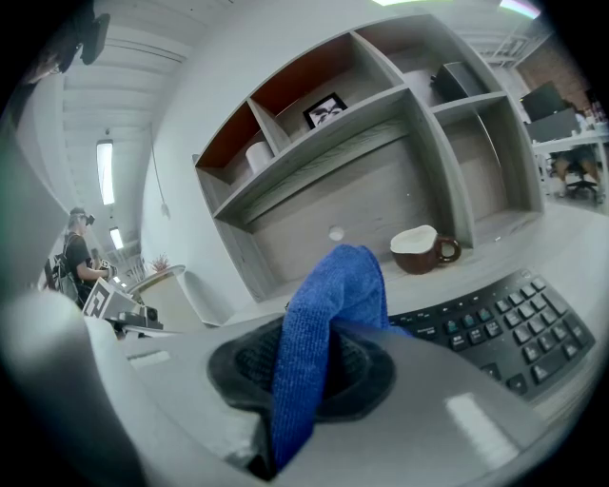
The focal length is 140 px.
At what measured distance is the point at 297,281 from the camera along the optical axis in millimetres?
509

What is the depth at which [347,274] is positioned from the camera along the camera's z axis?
93 mm

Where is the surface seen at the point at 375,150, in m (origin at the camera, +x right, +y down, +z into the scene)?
(0.174, -0.243, 0.311)

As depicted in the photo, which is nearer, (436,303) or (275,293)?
(436,303)

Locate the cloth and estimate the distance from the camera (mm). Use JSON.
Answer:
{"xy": [324, 314], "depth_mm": 77}

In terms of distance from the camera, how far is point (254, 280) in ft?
1.58

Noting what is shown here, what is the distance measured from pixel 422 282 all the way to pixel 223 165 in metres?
0.71

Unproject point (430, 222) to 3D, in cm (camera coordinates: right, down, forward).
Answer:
(32.5, -6.1, 31.0)

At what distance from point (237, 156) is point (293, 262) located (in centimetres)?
45.9

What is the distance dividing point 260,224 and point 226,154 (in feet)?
0.95

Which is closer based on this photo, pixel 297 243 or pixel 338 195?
pixel 338 195

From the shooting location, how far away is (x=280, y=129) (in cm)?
34.5

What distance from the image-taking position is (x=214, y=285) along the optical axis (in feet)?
2.98

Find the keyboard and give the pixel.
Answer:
[496,333]

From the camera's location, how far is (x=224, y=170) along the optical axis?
50.1 centimetres

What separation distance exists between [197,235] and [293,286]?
77.5 cm

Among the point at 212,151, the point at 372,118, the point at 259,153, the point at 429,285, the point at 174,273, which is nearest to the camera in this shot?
the point at 429,285

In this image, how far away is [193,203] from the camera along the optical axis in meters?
0.72

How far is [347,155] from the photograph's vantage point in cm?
32.9
